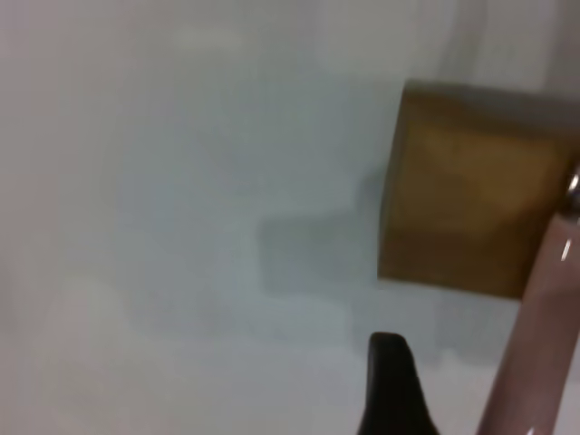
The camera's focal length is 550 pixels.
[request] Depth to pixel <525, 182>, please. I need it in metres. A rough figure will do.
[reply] 0.11 metres
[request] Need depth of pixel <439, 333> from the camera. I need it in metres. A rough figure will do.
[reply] 0.16 metres
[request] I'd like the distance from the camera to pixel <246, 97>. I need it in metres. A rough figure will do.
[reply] 0.14 metres
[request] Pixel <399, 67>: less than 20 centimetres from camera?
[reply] yes
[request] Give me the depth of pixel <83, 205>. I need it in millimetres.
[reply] 161 millimetres
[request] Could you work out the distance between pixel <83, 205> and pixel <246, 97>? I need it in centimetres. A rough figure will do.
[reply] 6 centimetres
